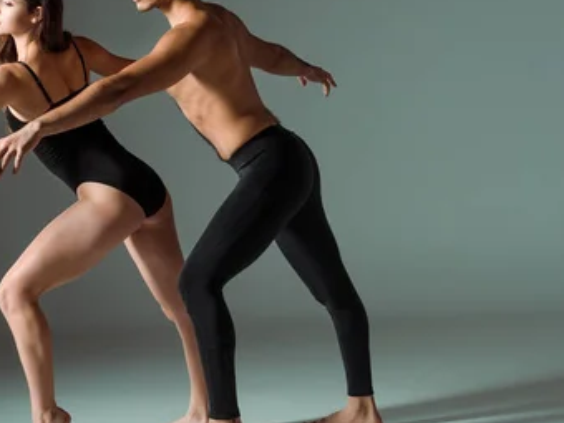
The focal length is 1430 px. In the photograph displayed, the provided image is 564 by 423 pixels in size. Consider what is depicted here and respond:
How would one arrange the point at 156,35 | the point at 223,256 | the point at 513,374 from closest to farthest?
the point at 223,256, the point at 513,374, the point at 156,35

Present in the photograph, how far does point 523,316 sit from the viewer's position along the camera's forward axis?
21.7ft

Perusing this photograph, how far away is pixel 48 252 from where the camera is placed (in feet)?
13.2

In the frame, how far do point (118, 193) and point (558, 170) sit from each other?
3.84 metres

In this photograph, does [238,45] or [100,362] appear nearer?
[238,45]

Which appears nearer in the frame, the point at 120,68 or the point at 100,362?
the point at 120,68

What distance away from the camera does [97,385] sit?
541cm

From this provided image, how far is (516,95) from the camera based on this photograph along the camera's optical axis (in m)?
7.40

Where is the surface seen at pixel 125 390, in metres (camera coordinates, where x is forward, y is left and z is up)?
(5.29, 0.58, -0.66)

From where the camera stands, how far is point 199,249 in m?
4.02

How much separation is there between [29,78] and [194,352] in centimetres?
102

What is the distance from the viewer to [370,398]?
4466mm

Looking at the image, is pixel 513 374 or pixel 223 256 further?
pixel 513 374

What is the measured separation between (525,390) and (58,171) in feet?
6.14

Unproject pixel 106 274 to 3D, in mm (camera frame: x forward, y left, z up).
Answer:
(7226, 886, -319)

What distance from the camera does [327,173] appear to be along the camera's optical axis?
7.36m

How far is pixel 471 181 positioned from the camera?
7392 mm

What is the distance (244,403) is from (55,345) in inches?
64.4

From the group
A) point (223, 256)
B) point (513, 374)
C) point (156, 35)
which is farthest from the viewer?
point (156, 35)

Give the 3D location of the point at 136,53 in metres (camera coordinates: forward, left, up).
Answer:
(7.05, 0.72, 0.78)

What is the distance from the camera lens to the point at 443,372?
5.42m

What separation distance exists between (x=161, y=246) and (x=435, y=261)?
310 cm

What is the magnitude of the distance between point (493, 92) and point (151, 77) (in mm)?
3863
